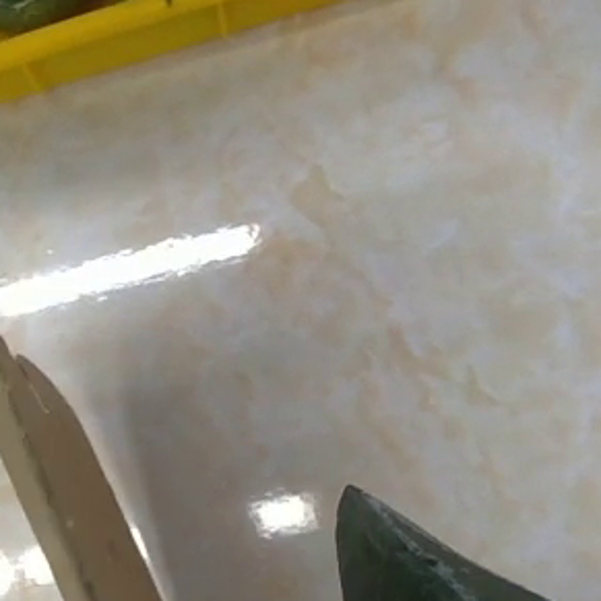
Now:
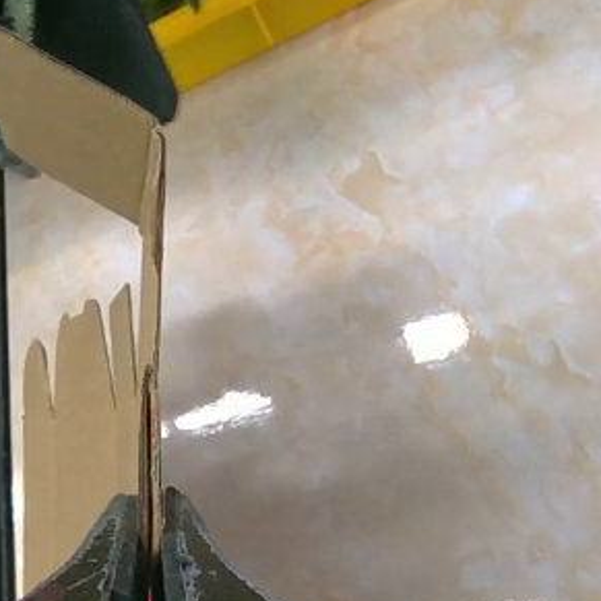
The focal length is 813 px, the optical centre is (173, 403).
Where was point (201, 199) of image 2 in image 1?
[150, 183]
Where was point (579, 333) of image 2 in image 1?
[490, 359]
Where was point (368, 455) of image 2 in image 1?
[314, 451]
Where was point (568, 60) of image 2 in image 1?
[492, 110]
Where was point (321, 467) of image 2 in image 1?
[272, 459]
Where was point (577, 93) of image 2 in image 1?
[498, 143]
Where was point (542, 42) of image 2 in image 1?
[471, 87]
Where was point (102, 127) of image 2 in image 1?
moved
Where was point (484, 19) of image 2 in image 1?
[422, 52]
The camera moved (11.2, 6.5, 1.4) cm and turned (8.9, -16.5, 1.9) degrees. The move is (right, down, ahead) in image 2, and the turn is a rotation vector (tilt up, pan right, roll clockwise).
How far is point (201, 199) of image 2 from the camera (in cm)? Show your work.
Match in image 1: (150, 183)
Lens distortion: small
With the camera's turn undone = (150, 183) rotated by (-8.9, 16.5, -1.9) degrees = (381, 307)
Parallax in x = 381 - 201 = 180 px
Pixels from centre = 381 - 173 = 208 px
Depth = (focal length * move right - pixels from centre * move ahead) / parallax = (813 * 11.2 - 208 * 1.4) / 180 = (9105.6 - 291.2) / 180 = 8814.4 / 180 = 49.0 cm
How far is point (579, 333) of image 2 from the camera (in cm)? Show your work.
Match in image 1: (490, 359)
Lens distortion: small
With the camera's turn undone = (490, 359) rotated by (-8.9, 16.5, -1.9) degrees = (806, 473)
Parallax in x = 806 - 579 = 227 px
Pixels from centre = 806 - 173 = 633 px
Depth = (focal length * move right - pixels from centre * move ahead) / parallax = (813 * 11.2 - 633 * 1.4) / 227 = (9105.6 - 886.2) / 227 = 8219.4 / 227 = 36.2 cm
